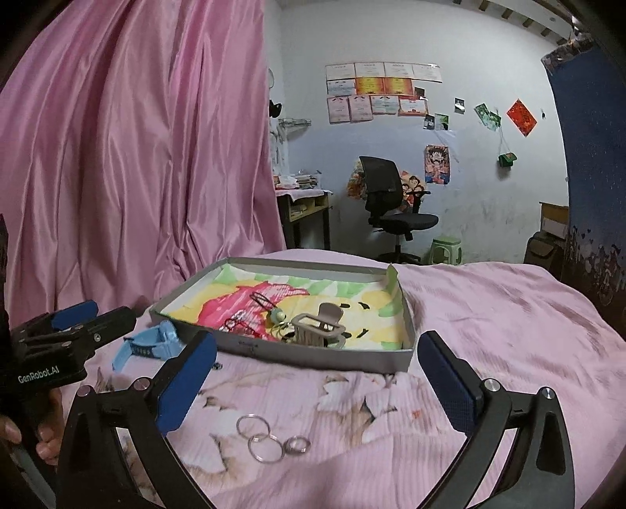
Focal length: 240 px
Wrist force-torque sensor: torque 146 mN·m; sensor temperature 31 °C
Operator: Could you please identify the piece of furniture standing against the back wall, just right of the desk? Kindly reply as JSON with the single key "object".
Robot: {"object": "office chair"}
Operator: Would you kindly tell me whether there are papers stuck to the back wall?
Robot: Yes, there are.
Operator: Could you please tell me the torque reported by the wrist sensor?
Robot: The wrist sensor reports a torque of 146 mN·m.
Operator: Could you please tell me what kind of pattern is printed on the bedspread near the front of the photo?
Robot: A floral pattern
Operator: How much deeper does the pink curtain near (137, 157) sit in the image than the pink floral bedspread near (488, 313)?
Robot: About 0.18m.
